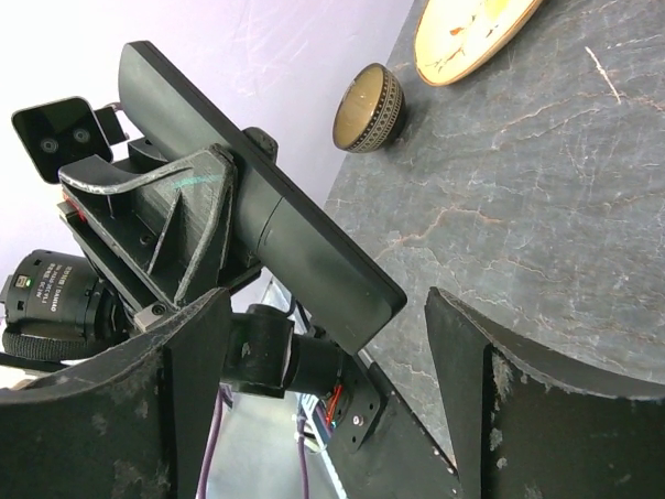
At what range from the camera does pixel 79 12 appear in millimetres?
547

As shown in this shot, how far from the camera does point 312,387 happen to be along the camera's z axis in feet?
1.520

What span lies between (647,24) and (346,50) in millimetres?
455

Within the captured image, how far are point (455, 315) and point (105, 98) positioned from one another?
0.632 m

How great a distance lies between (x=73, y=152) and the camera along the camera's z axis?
24.4 centimetres

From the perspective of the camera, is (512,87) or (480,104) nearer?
(512,87)

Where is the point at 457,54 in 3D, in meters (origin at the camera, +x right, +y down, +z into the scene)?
(0.136, -0.212, 0.463)

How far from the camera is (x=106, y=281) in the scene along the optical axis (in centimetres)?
27.2

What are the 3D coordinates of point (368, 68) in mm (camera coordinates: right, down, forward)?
(45, -227, 538)

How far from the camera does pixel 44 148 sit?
23.4 centimetres

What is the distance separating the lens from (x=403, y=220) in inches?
18.89

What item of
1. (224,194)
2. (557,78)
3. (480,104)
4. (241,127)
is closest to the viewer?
(224,194)

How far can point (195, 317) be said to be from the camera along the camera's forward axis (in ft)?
0.379

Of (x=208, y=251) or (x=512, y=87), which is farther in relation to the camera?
(x=512, y=87)

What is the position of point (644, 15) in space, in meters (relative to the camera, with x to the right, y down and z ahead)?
(0.219, -0.164, 0.298)

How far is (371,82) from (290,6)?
0.217 m

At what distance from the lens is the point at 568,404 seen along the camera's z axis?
6.1cm

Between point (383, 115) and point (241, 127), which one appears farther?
point (241, 127)

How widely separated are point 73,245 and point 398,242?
0.505 meters

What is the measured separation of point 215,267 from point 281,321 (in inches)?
10.08

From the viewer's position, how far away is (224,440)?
29.63 inches

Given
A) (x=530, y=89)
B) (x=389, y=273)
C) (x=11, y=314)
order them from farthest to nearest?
(x=389, y=273), (x=530, y=89), (x=11, y=314)

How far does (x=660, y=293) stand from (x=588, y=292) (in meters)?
0.041
